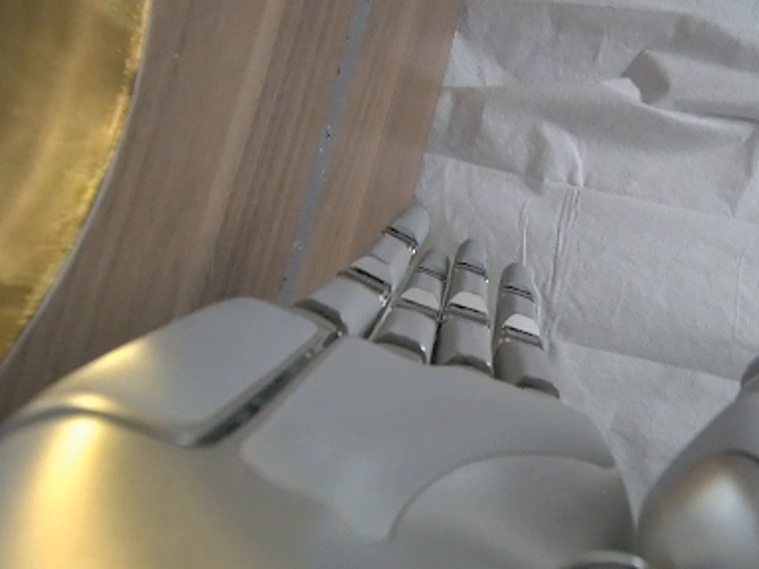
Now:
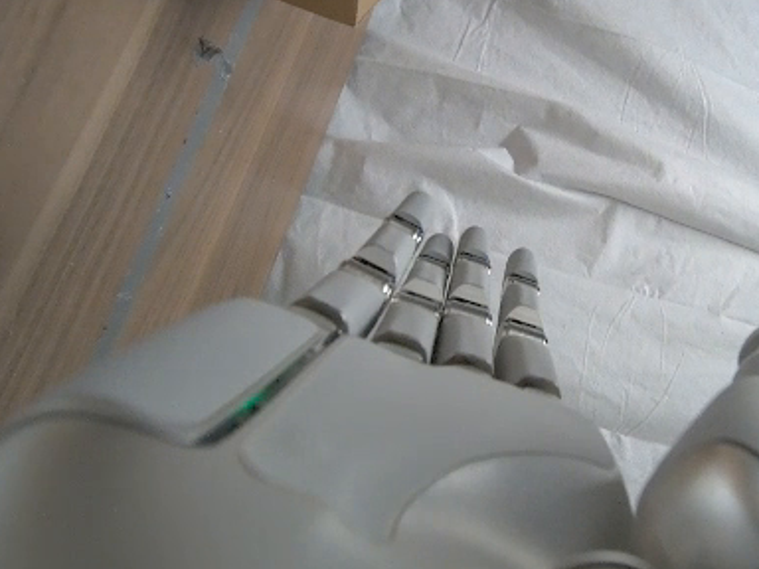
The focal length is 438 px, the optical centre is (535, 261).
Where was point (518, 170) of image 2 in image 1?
[647, 100]
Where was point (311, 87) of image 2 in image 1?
[431, 27]
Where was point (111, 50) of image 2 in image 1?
out of view
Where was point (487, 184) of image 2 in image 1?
[613, 120]
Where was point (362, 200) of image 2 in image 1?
[483, 152]
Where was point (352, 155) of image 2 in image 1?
[471, 103]
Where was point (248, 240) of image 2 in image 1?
[387, 195]
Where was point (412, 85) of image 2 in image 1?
[524, 20]
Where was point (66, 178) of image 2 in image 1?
[245, 98]
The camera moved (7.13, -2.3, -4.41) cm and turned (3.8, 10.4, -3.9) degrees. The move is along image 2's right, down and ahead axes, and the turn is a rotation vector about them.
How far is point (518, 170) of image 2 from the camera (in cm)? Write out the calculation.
Same point in image 1: (647, 100)
Lens distortion: small, but non-square pixels can throw off triangulation
Depth ≈ 61.9 cm
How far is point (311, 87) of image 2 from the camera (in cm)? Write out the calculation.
Same point in image 1: (431, 27)
Lens distortion: small, but non-square pixels can throw off triangulation
Depth ≈ 46.4 cm
